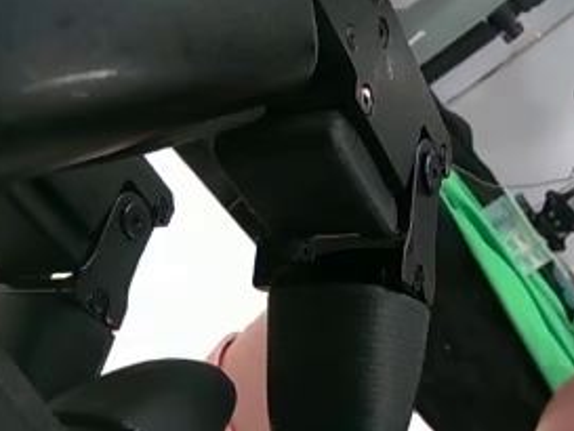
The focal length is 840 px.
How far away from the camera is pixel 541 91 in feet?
7.74

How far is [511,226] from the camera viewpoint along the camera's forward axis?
3.931 feet

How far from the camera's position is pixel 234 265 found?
0.56 meters

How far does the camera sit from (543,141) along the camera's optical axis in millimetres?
2382

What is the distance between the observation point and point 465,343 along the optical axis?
104.0cm

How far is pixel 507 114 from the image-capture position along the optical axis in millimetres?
2383

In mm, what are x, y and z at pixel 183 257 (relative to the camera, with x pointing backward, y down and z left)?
(-490, 25, 59)

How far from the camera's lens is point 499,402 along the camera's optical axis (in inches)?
41.78

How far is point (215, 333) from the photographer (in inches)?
18.07

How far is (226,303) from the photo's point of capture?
498mm
